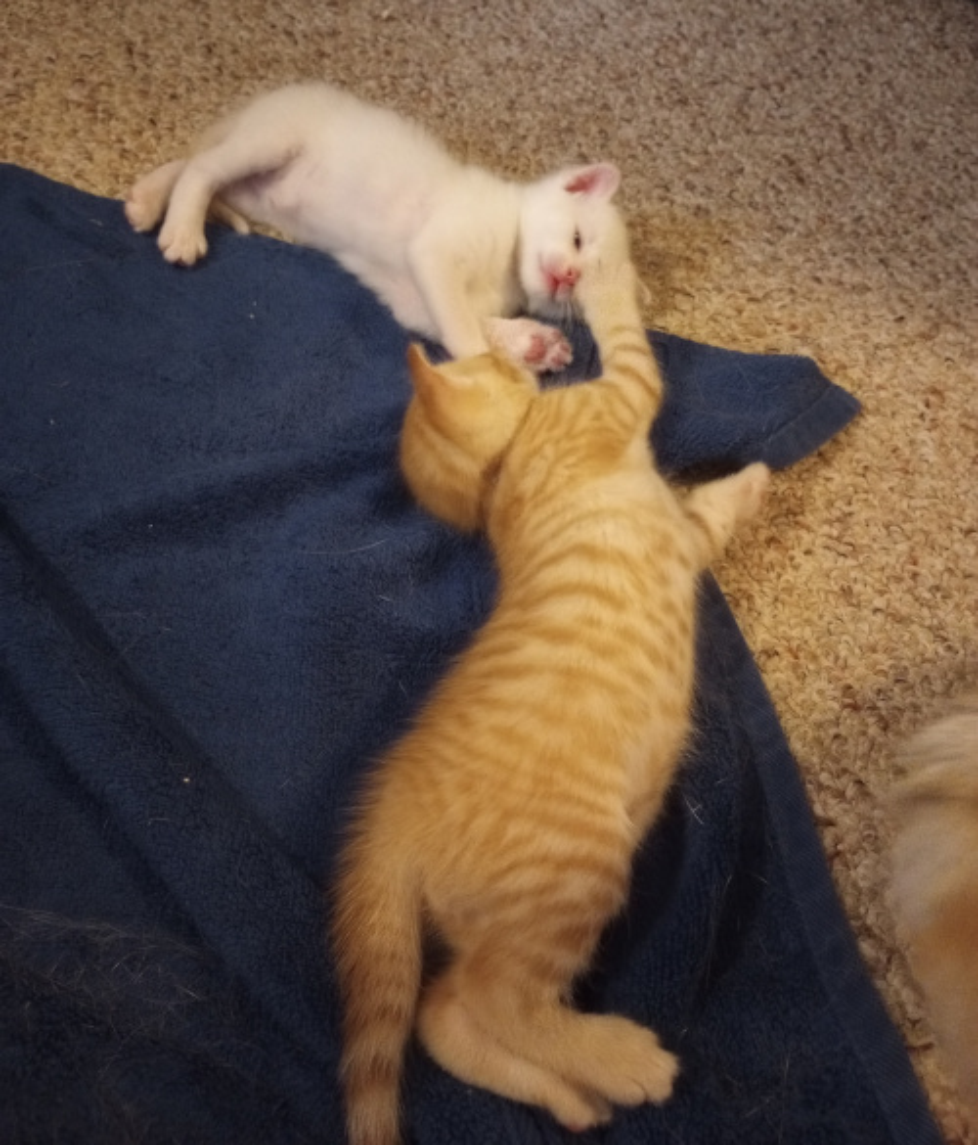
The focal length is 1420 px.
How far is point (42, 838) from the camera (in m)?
0.512
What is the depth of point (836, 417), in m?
0.640
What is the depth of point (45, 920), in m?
0.493
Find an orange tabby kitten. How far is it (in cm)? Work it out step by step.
Location: (529, 738)
Endpoints: (396, 1138), (607, 269)
Size in pixels = sqrt((607 - 396)**2 + (1138 - 269)**2) = 894 px
Physical size ~ 31.0 cm
Distance = focal length * physical size / size in pixels = 1420 * 31.0 / 894 = 49.2 cm
